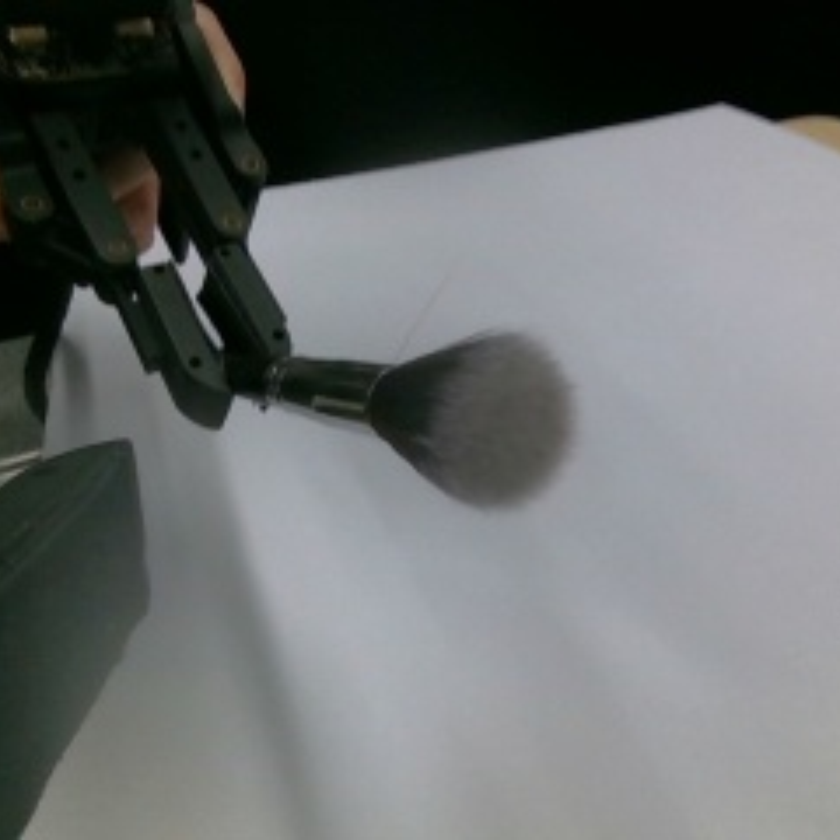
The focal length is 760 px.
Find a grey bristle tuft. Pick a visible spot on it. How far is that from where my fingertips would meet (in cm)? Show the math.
Where the fingertips would meet: pixel (489, 462), depth ≈ 11.2 cm
Grey bristle tuft: pixel (470, 407), depth ≈ 10.3 cm
Ahead = object depth - fingertip depth = 10.3 - 11.2 = -0.9 cm
Right of the fingertips ≈ -0.3 cm
Down from the fingertips ≈ -0.8 cm
Straight-line distance = √(ahead² + right² + down²) = √((-0.9)² + (-0.3)² + (-0.8)²) = 1.2 cm
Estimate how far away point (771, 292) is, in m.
0.376
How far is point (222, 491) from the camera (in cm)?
29.2
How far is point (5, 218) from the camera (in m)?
0.191
